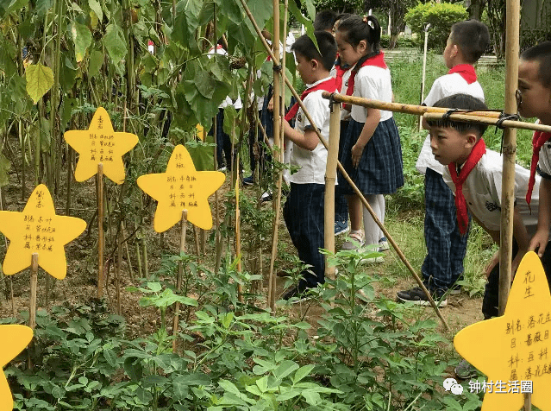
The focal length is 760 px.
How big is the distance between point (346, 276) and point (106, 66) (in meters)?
1.76

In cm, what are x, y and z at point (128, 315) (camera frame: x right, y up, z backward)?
(-50, -37, -257)

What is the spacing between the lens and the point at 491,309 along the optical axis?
7.33 feet

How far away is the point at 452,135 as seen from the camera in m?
2.12

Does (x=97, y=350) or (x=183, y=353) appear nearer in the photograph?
(x=97, y=350)

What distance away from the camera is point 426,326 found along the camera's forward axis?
175 centimetres

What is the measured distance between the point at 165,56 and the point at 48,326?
3.80 feet

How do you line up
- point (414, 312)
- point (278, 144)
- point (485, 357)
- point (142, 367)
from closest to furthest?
point (485, 357) → point (142, 367) → point (278, 144) → point (414, 312)

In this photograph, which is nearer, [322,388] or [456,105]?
[322,388]

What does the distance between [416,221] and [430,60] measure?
7.34m

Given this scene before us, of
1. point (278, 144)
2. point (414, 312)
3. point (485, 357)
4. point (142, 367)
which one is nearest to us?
point (485, 357)

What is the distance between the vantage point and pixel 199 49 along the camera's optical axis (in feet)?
7.29

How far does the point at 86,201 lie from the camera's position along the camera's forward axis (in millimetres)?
3801

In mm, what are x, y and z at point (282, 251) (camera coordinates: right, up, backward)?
(22, -150, -2459)

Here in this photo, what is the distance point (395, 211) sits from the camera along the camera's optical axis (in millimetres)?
4305

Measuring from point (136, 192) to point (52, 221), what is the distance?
725 millimetres

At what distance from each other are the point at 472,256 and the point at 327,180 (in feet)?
5.51

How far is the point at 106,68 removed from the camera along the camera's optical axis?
10.4ft

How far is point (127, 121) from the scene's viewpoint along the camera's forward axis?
2.71 m

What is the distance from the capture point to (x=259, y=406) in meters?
1.30

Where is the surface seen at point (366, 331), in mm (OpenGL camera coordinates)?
(209, -291, -1746)

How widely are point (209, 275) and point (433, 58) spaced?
1005 centimetres

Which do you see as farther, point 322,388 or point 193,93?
point 193,93
